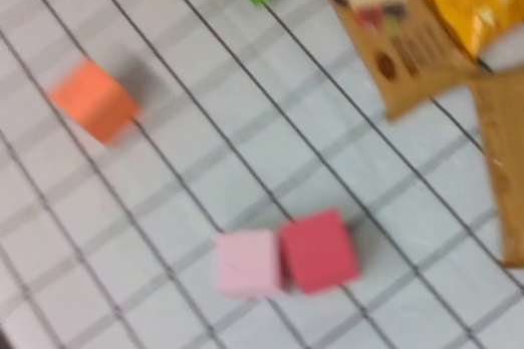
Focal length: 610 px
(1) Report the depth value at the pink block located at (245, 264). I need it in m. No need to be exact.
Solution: 0.34 meters
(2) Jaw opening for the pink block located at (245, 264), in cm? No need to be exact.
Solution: 4 centimeters
